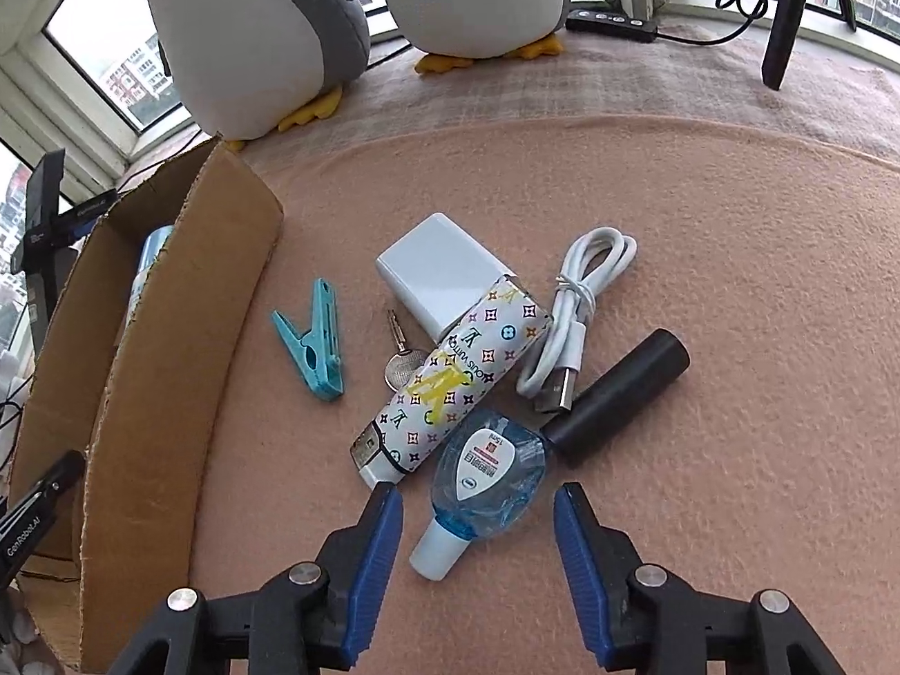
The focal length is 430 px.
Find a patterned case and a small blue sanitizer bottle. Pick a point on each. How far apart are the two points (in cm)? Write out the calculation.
Patterned case: at (456, 379), depth ≈ 12.9 cm
Small blue sanitizer bottle: at (485, 484), depth ≈ 12.0 cm
Gap in the image plane ≈ 3.1 cm
Depth gap = 12.9 - 12.0 = 0.9 cm
Straight-line distance = √(gap in the image plane² + depth gap²) = √(3.1² + 0.9²) = 3.2 cm
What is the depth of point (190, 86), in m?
0.222
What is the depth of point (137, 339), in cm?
12.5
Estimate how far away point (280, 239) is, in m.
0.212
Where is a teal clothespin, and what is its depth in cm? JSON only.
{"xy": [316, 342], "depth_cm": 16.2}
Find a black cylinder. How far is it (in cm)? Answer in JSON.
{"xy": [619, 398], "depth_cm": 12.1}
